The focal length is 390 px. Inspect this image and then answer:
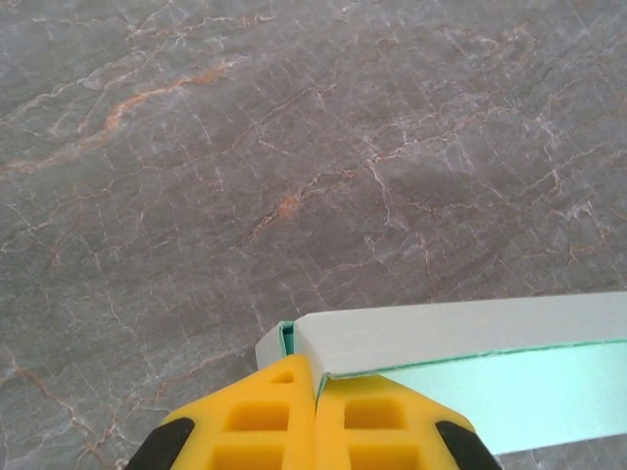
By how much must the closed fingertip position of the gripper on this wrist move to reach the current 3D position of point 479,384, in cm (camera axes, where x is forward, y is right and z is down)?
(0.8, 4.4, 0.5)

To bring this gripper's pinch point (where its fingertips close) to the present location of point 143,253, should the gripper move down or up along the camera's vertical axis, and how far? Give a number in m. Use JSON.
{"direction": "up", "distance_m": 0.026}

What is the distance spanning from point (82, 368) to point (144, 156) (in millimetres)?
116

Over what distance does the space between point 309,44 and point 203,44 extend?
7.2 centimetres

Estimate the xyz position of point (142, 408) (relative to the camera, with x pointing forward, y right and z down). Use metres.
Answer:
(0.181, -0.079, 0.082)

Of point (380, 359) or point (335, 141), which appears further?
point (335, 141)

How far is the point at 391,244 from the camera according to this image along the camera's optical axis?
0.233m

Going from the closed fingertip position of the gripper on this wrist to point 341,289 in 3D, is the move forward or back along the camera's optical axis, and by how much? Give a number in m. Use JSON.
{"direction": "forward", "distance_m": 0.125}

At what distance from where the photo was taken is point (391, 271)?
0.228 m

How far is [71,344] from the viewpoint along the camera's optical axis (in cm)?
18.4

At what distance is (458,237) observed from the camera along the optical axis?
0.800ft

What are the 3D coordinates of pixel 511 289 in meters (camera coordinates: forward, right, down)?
(0.240, 0.127, 0.033)

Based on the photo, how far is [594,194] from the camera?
0.277 m

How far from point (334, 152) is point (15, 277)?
0.186 meters

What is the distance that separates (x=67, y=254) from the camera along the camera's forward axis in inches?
7.72

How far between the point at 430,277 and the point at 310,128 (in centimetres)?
12.0

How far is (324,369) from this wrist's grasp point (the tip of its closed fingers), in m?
0.017

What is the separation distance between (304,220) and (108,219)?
10.7 centimetres

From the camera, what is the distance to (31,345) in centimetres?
18.1

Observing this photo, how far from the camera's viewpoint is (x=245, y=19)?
265mm

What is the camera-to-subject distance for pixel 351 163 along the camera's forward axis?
0.245 metres

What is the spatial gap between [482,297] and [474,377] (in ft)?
0.485

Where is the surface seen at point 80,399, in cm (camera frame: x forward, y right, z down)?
(17.8, -10.6, 7.6)

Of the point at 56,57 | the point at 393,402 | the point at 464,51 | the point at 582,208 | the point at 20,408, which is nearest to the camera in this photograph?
the point at 393,402

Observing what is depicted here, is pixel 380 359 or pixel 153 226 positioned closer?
pixel 380 359

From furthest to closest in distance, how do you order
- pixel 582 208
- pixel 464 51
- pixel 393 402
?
pixel 464 51 > pixel 582 208 > pixel 393 402
